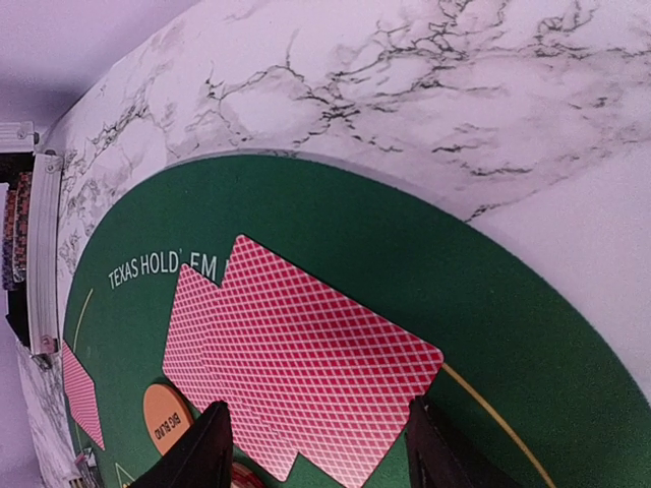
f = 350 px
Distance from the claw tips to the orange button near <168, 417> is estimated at 4 in.
